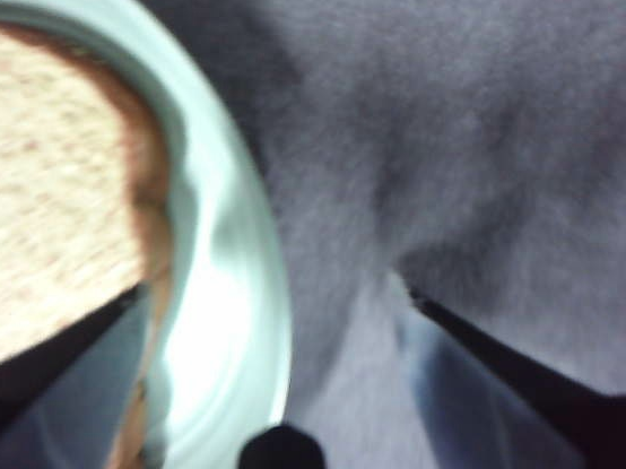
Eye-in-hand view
[request] If I wanted my jaws lined up with the bread seen at (5, 188), how far would I slide sideways, in centimeters? Tell me briefly.
[reply] Probably 7.8 cm left.
[request] To aim at the bread seen at (5, 188), must I shift up or down in what my camera sees? Tell me briefly.
[reply] Looks like up.
[request] How far forward of the tool tip is the bread seen at (5, 188), along the tool axis, in centimeters? Tell me briefly.
[reply] 2.5 cm ahead.
